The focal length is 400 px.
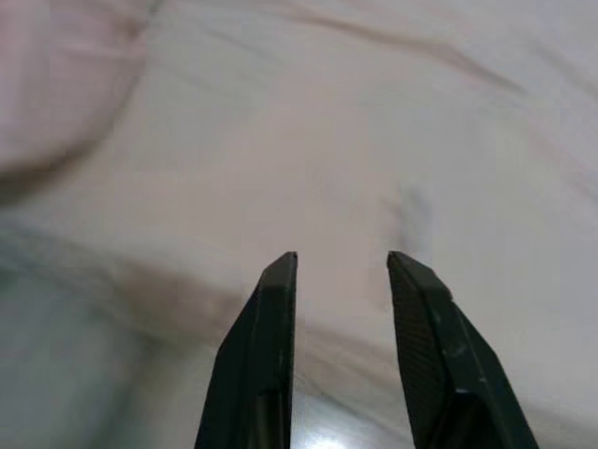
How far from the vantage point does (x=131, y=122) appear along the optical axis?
15.72 inches

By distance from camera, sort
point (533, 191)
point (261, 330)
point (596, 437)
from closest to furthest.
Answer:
point (261, 330) → point (596, 437) → point (533, 191)

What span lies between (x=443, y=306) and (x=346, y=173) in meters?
0.317

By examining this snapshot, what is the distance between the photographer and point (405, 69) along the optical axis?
1.454 ft

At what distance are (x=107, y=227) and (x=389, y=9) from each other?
39.2cm

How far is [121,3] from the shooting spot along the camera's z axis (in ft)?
1.214

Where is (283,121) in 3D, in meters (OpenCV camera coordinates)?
(-0.016, -0.103, 0.410)

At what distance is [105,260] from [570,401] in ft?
1.330

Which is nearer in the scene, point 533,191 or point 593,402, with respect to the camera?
point 593,402

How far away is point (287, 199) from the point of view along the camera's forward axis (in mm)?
378

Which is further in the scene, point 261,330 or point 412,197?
point 412,197

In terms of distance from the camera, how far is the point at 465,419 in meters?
0.069

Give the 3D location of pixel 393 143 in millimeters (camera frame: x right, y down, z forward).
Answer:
(94, -81, 405)

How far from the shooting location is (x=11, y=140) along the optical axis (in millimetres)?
276

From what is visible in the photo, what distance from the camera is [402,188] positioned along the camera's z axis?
386 mm

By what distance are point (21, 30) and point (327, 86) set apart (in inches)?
10.43

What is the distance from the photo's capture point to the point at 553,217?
0.385 meters

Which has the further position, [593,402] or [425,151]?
[425,151]

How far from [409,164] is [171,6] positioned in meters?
0.318

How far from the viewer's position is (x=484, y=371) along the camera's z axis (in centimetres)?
6.9

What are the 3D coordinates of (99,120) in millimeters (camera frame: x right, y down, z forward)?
(-182, -95, 373)

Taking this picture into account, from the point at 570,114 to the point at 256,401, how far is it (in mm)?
496

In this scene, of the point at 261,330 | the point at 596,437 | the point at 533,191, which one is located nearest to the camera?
the point at 261,330
